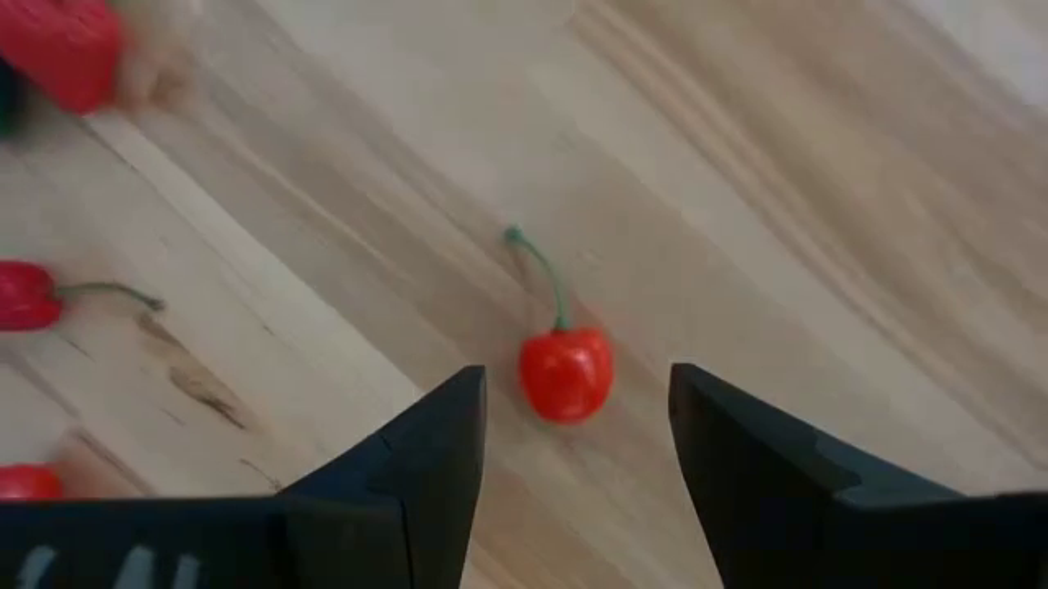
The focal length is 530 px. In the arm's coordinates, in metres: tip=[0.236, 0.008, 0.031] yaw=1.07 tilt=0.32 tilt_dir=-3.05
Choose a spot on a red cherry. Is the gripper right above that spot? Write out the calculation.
Red cherry: at (564, 375)
Going straight down, the gripper lands at: (593, 362)
Error right in the image ~ -0.007 m
Error up in the image ~ -0.003 m
Image right, in the arm's axes = (cos(yaw), sin(yaw)) = (cos(1.07), sin(1.07)) = (0.480, 0.877)
Image up, in the arm's axes = (-sin(yaw), cos(yaw)) = (-0.877, 0.480)
Move = error right * image right + error up * image up = -0.007 * (0.480, 0.877) + (-0.003) * (-0.877, 0.480) = (-0.001, -0.008) m
New position = tip + move = (0.236, 0.008) + (-0.001, -0.008) = (0.235, 0.000) m
Distance to move = sqrt((-0.001)**2 + (-0.008)**2) = 0.008 m
Lined up (within 0.02 m)? 0.008 < 0.02, so yes
